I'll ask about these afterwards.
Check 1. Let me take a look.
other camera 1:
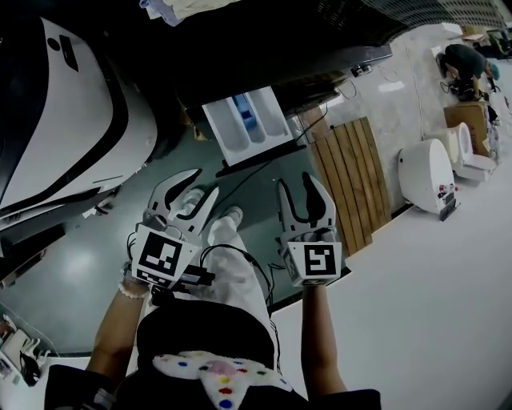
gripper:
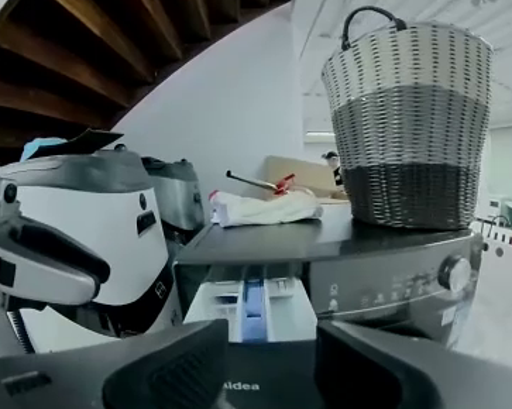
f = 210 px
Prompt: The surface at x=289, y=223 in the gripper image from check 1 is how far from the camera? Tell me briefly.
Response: Maybe 51.6 centimetres.

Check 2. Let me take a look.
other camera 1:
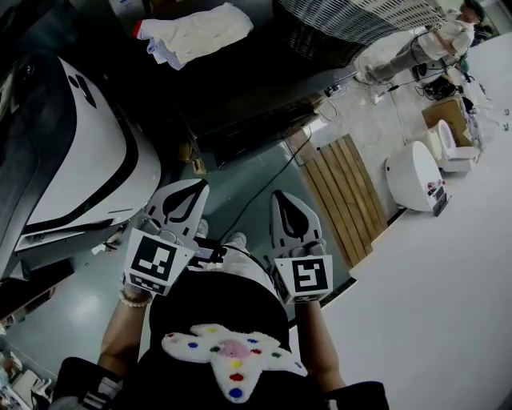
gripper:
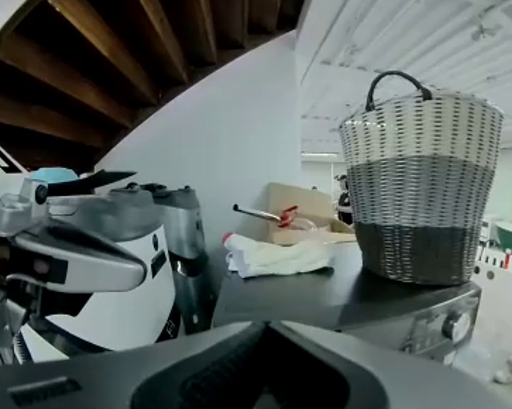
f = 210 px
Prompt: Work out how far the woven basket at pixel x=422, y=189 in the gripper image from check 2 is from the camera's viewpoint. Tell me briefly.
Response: Maybe 37.1 centimetres.

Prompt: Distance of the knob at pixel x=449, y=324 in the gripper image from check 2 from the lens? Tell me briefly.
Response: Somewhere near 29.3 centimetres.

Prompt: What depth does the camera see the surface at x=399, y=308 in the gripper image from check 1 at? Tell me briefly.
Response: Close to 28.5 centimetres.

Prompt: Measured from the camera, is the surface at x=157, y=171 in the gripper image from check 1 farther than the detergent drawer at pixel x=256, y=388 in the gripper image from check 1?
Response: Yes

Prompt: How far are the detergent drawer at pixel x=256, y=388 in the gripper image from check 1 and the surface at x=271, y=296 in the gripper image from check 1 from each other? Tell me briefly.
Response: Estimated: 14.6 centimetres.

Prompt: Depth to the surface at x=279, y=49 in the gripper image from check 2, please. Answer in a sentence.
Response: It's 163.5 centimetres away.

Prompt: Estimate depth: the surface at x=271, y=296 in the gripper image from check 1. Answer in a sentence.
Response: It's about 28.7 centimetres away.

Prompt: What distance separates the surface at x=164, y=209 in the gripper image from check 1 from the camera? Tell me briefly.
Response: Maybe 112.6 centimetres.

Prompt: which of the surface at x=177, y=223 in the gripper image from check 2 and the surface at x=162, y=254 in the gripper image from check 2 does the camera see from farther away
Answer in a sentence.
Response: The surface at x=177, y=223 in the gripper image from check 2 sits farther back.

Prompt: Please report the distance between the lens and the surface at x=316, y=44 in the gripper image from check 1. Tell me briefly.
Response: About 225.7 centimetres.

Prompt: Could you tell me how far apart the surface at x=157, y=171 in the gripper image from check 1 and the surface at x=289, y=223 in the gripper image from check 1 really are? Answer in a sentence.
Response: It comes to 90.2 centimetres.

